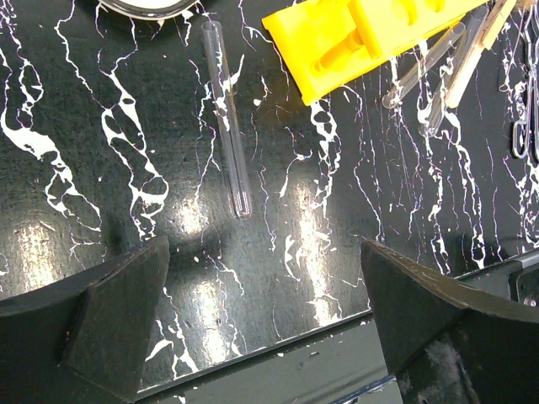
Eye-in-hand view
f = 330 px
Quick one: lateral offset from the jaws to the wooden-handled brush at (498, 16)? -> 26.5 cm right, more or less.
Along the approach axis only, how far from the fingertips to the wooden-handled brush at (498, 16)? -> The wooden-handled brush at (498, 16) is 33.2 cm ahead.
